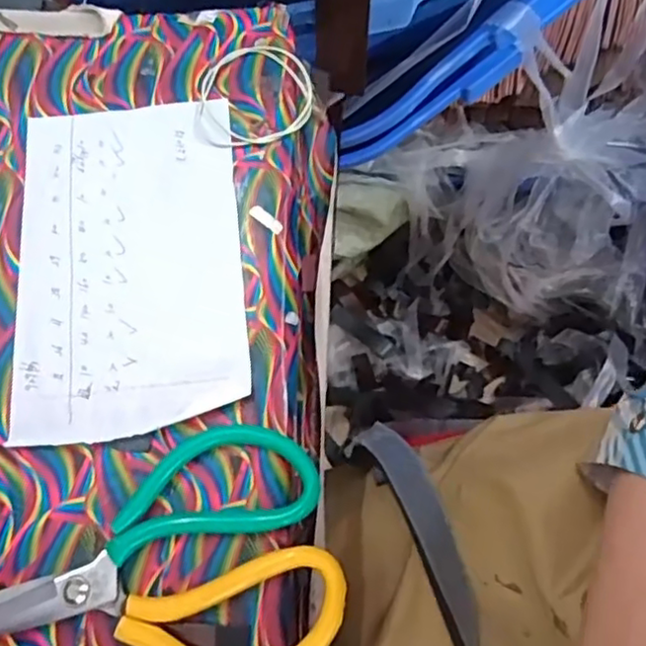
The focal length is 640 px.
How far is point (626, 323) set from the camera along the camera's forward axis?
95.8cm

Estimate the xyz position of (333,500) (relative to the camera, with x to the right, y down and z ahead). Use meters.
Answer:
(0.007, 0.132, 0.499)

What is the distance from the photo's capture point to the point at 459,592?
42.9 centimetres

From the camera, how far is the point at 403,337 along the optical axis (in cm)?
103.7

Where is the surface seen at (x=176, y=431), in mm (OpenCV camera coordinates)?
(-76, 55, 333)

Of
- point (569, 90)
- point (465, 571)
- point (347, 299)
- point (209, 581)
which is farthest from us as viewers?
point (347, 299)

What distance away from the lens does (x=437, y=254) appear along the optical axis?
40.50 inches

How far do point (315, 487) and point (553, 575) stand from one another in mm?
160

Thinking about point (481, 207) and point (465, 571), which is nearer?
point (465, 571)

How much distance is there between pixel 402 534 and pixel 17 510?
0.26 m

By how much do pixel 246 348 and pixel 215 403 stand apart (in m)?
0.03

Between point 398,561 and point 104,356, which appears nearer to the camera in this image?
point 104,356

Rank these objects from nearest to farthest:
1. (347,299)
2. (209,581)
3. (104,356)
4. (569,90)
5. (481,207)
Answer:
(209,581)
(104,356)
(569,90)
(481,207)
(347,299)

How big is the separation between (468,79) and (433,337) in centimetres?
48.5

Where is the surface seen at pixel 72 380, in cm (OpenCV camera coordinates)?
(-13.4, 3.0, 34.1)

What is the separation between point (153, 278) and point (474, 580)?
28.1cm

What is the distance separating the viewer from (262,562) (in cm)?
30.8

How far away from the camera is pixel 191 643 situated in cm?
30.6

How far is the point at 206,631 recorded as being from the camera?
0.31 meters

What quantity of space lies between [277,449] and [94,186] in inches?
7.52

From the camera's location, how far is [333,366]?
1025mm

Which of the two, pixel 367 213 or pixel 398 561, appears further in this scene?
pixel 367 213

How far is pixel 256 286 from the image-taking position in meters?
0.36
